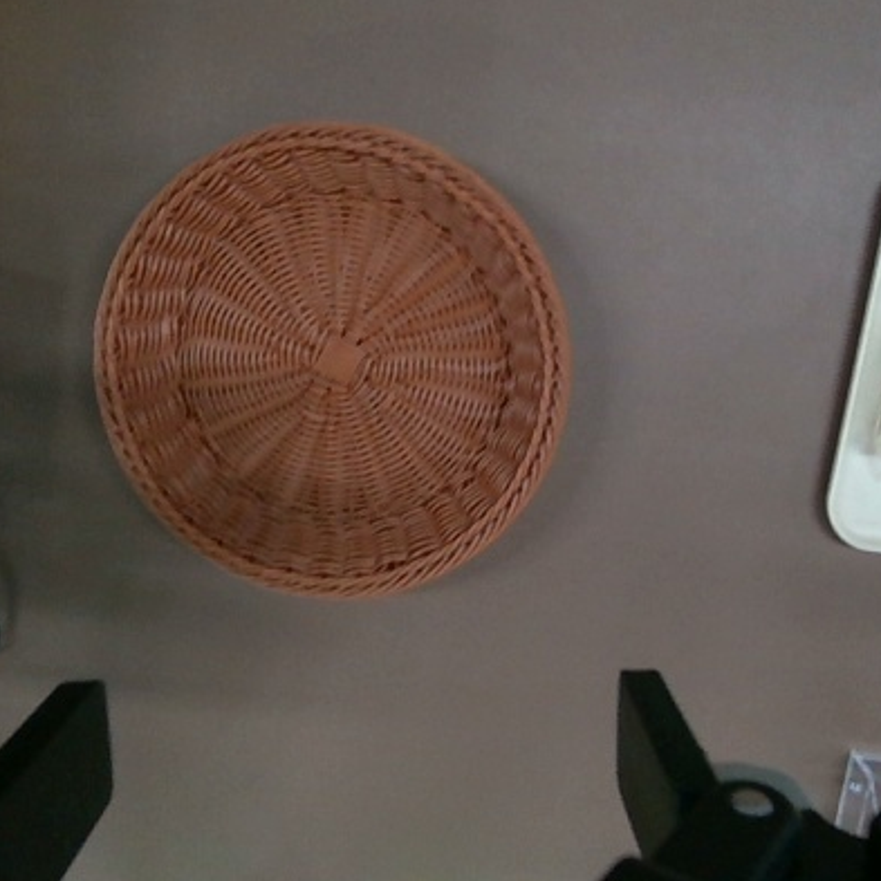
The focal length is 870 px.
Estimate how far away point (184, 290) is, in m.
0.556
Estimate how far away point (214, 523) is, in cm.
55.9
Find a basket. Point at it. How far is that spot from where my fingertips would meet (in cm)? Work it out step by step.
Where the fingertips would meet: pixel (421, 671), depth ≈ 16.3 cm
Basket: pixel (332, 337), depth ≈ 57.4 cm
Forward = object depth - fingertip depth = 57.4 - 16.3 = 41.1 cm
Right of the fingertips ≈ -8.9 cm
Down from the fingertips ≈ -8.9 cm
Distance = sqrt(forward^2 + right^2 + down^2) = sqrt(41.1^2 + (-8.9)^2 + (-8.9)^2) = 43.0 cm
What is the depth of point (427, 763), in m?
0.633
